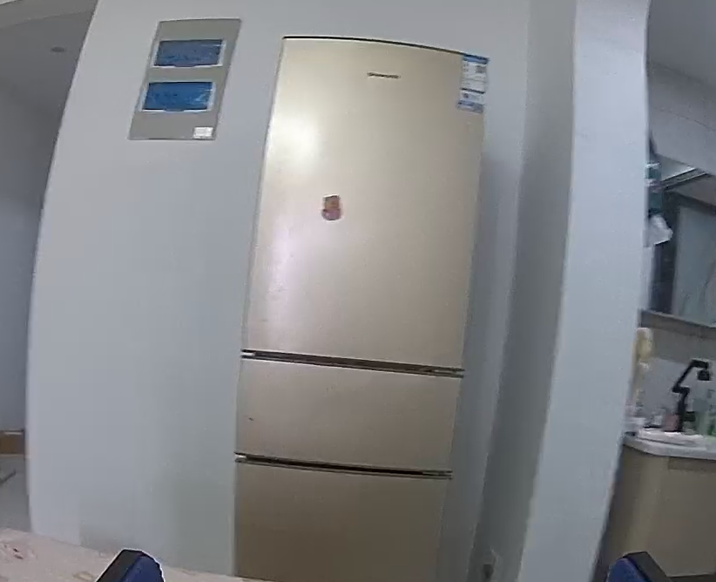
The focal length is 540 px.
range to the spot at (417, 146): 127.4 centimeters
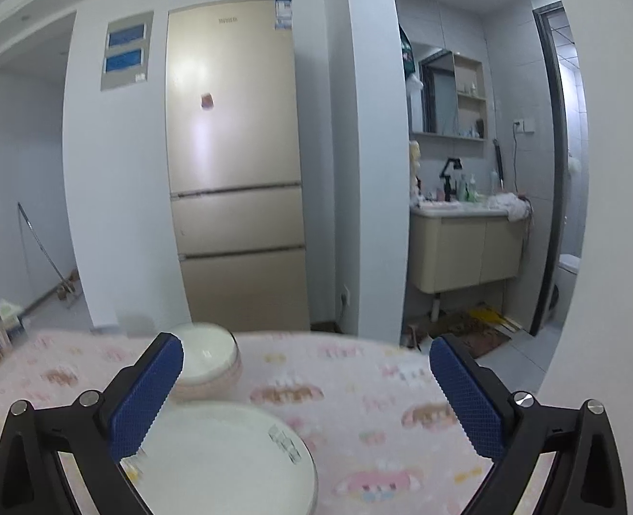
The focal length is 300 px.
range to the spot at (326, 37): 141.2 centimeters
